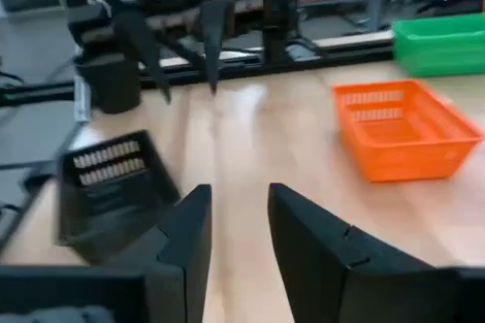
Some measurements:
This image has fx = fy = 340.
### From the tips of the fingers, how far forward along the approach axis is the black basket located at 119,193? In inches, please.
10.1

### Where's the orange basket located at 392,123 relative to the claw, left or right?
right

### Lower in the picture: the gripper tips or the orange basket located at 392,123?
the gripper tips

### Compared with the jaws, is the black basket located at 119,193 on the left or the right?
left

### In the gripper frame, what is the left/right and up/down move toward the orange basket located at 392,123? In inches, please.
9.4 to the right; 3.2 down

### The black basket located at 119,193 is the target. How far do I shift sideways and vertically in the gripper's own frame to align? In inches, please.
4.5 to the left; 5.7 down

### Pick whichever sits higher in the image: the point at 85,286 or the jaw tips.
the jaw tips

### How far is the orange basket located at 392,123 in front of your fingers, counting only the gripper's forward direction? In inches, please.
13.1

